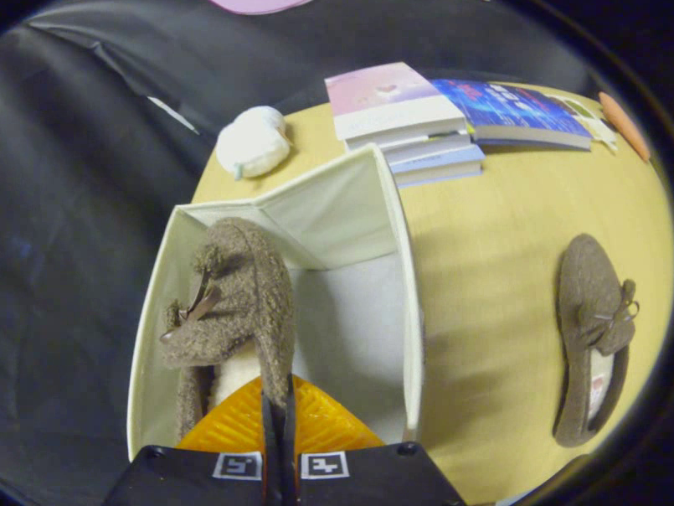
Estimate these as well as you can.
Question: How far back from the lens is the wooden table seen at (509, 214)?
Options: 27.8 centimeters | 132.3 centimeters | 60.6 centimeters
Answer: 27.8 centimeters

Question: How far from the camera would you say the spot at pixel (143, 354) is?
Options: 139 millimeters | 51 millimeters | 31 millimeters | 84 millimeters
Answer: 139 millimeters

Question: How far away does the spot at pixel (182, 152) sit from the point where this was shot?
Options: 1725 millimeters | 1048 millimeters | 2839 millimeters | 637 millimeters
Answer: 637 millimeters

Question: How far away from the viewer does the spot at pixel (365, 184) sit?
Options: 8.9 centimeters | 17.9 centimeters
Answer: 17.9 centimeters

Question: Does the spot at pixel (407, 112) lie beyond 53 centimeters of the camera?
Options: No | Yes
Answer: No

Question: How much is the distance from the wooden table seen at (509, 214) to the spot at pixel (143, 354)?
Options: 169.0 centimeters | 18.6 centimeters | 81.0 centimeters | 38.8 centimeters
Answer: 38.8 centimeters

